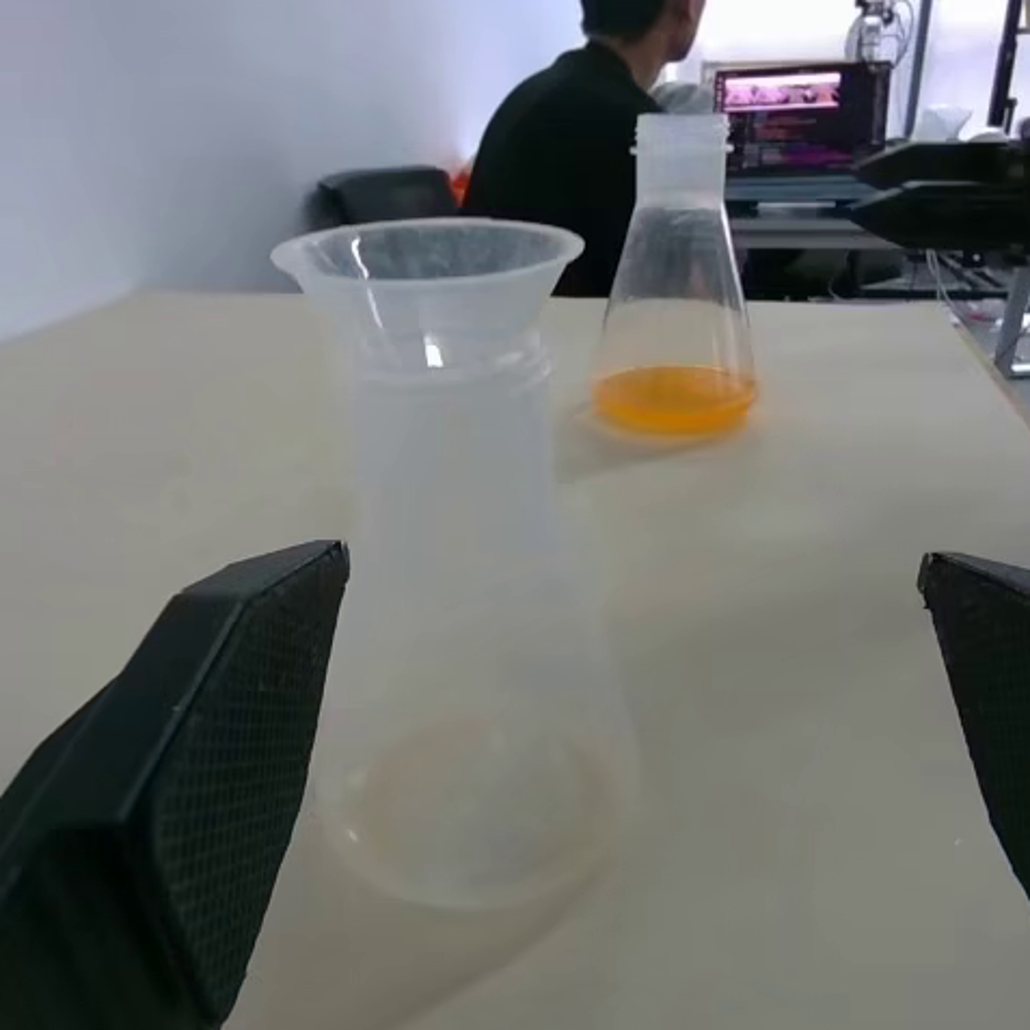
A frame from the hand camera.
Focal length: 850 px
the orange liquid overall length ... 8.6 cm
the orange liquid distance to camera ... 44.4 cm
